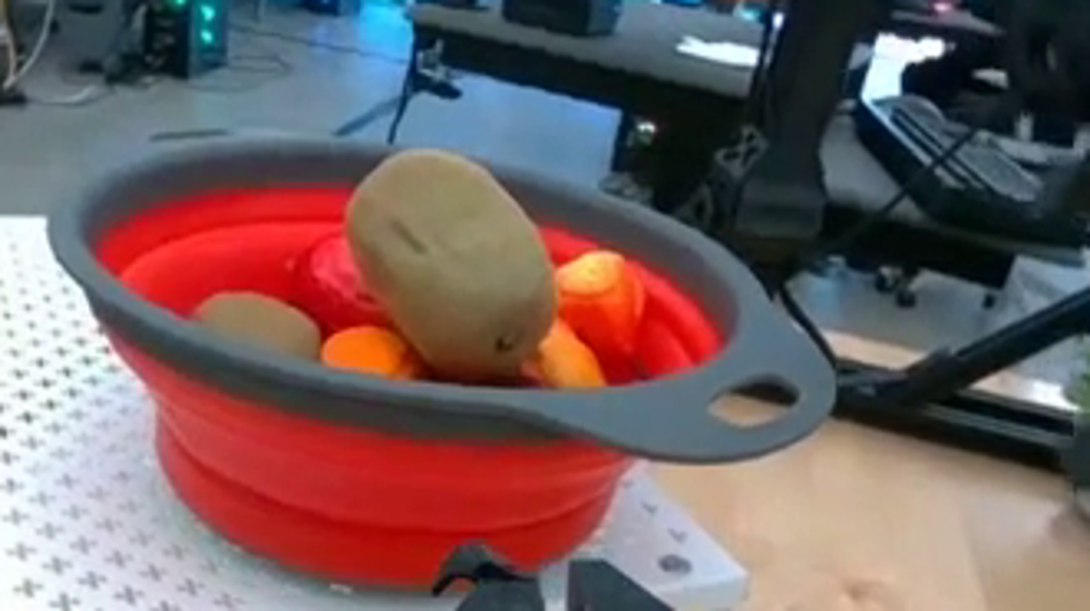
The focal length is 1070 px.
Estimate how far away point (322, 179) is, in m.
0.383
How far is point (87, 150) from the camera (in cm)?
371.0
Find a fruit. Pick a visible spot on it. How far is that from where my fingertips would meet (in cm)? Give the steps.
Where the fingertips would meet: at (546, 596), depth ≈ 11.0 cm
Fruit: at (450, 252), depth ≈ 28.1 cm
Ahead = object depth - fingertip depth = 28.1 - 11.0 = 17.1 cm
Right of the fingertips ≈ -0.9 cm
Down from the fingertips ≈ -6.0 cm
Distance = sqrt(ahead^2 + right^2 + down^2) = sqrt(17.1^2 + (-0.9)^2 + (-6.0)^2) = 18.1 cm
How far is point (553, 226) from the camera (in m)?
0.381
